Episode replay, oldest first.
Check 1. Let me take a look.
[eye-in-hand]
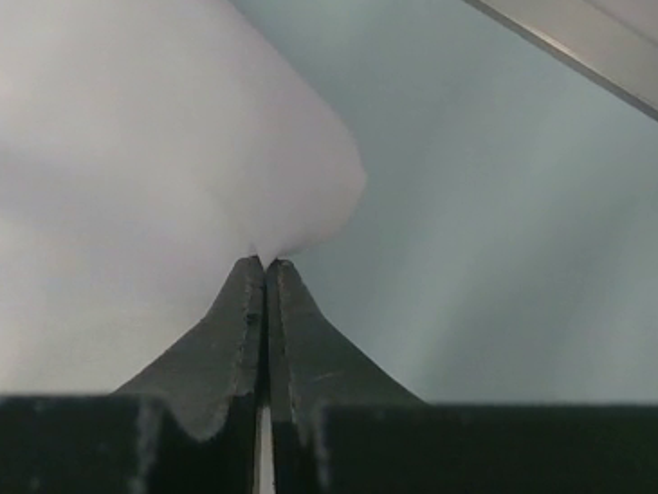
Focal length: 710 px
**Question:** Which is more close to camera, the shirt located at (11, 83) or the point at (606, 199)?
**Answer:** When the shirt located at (11, 83) and the point at (606, 199) are compared by distance to the camera, the closer is the shirt located at (11, 83).

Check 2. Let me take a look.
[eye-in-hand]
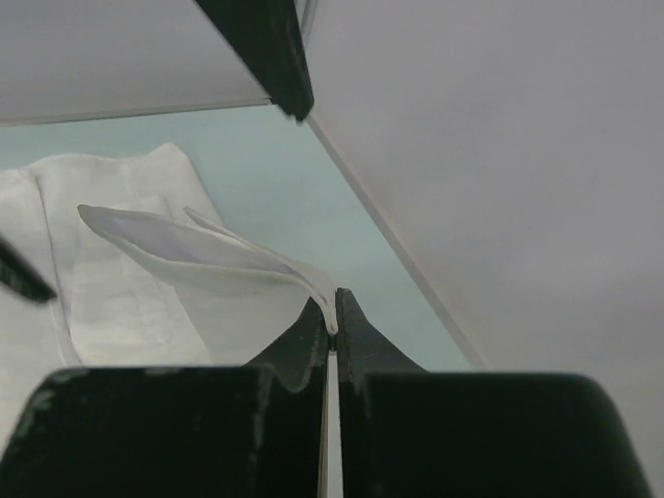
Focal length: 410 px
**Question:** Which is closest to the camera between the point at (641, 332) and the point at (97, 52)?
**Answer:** For the point at (641, 332) versus the point at (97, 52), closer to the camera is the point at (641, 332).

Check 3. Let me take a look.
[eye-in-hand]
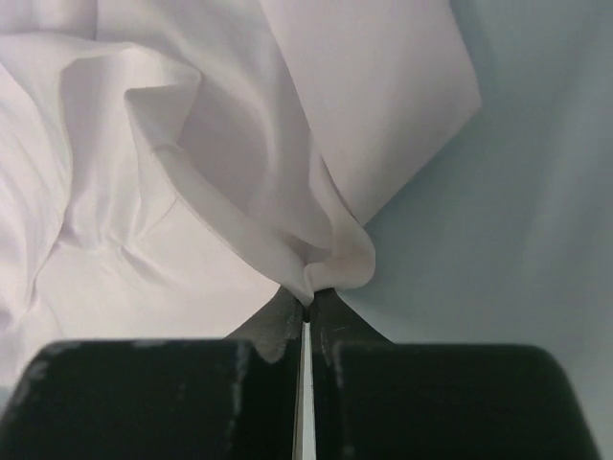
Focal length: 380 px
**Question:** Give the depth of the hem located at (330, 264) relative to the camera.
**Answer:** The hem located at (330, 264) is at a depth of 5.4 inches.

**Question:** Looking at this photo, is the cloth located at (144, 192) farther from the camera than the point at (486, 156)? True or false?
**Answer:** true

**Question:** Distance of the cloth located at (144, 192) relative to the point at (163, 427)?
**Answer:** distance from the point at (163, 427) to the cloth located at (144, 192) is roughly 6.4 inches

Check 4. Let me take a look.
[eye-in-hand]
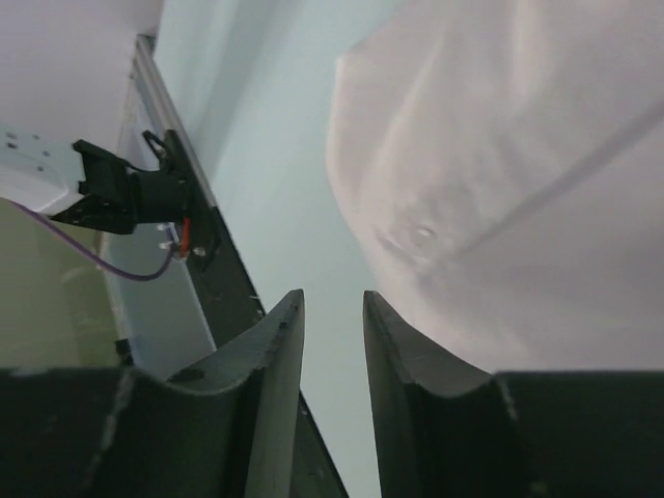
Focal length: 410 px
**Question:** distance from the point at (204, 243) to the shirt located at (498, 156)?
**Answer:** Between the point at (204, 243) and the shirt located at (498, 156), the distance is 15.0 inches.

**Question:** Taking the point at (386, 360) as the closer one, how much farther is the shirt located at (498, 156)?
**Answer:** The depth of the shirt located at (498, 156) exceeds that of the point at (386, 360) by 4.1 inches.

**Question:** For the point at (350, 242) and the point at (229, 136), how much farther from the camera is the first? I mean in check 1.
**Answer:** The front-to-back separation from the point at (229, 136) back to the point at (350, 242) is 1.4 inches.

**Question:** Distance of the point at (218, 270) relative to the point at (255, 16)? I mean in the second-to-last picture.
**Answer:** The Euclidean distance from the point at (255, 16) to the point at (218, 270) measures 4.0 inches.

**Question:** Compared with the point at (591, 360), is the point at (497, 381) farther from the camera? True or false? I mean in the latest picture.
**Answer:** false

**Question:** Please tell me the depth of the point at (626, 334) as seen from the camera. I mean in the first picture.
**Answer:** The distance from the camera to the point at (626, 334) is 9.1 inches.

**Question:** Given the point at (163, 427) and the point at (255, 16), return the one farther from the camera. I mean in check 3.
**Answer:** Of the point at (163, 427) and the point at (255, 16), the more distant from the viewpoint is the point at (255, 16).

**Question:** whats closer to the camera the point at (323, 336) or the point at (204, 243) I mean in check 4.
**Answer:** Of the point at (323, 336) and the point at (204, 243), the one in front from the camera's view is the point at (323, 336).

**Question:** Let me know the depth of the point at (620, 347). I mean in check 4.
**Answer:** The distance from the camera to the point at (620, 347) is 6.3 inches.

